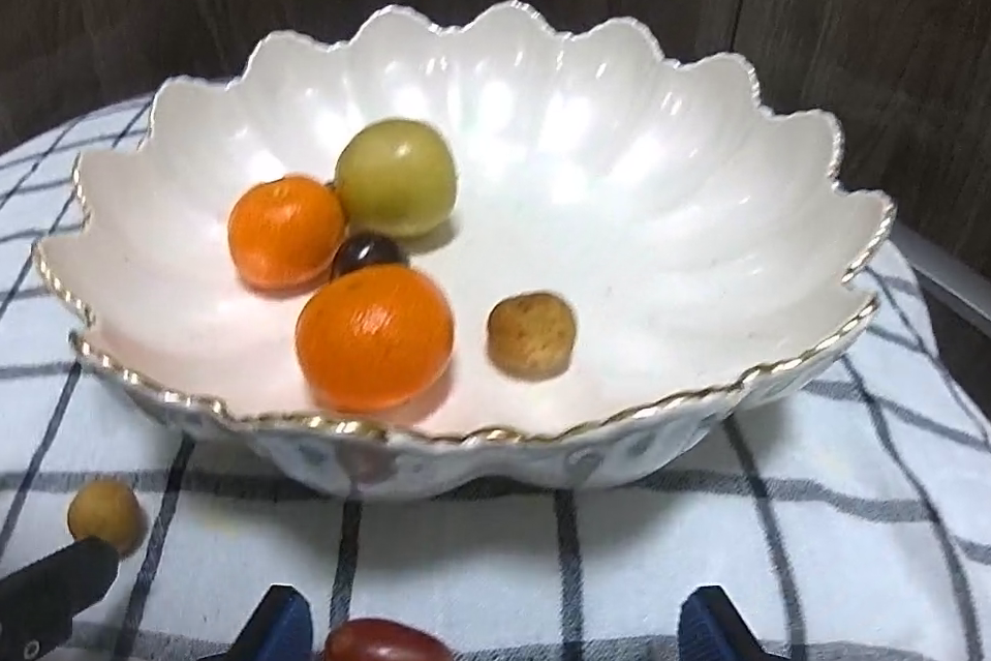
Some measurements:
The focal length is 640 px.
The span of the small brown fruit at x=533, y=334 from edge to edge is 0.027 m.
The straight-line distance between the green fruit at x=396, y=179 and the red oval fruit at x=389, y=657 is 0.161 m.
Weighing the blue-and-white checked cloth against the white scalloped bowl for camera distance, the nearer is the blue-and-white checked cloth.
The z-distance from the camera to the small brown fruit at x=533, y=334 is 0.188 m.
